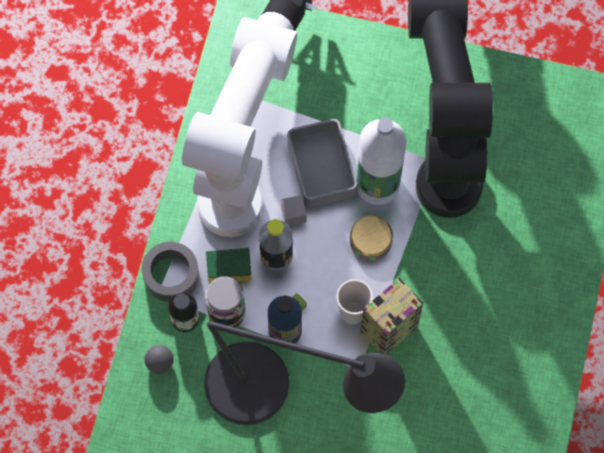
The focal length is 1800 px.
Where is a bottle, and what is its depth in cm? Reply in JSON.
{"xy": [285, 319], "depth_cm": 337.3}
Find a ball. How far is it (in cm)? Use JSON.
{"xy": [159, 359], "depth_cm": 344.2}
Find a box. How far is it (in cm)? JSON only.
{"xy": [391, 316], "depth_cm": 336.0}
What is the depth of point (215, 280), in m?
3.423
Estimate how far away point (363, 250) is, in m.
3.538
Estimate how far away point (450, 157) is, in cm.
341.0
